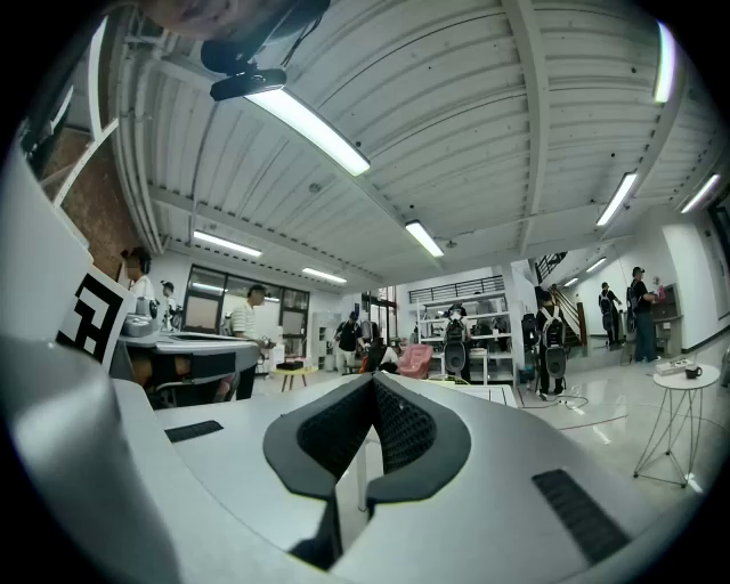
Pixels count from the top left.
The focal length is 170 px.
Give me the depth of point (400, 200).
2.12m
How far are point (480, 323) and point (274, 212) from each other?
4.26m
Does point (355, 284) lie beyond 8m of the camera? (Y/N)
N
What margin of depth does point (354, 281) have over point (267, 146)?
4.14m
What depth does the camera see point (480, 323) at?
3.23m
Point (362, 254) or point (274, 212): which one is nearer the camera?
point (274, 212)
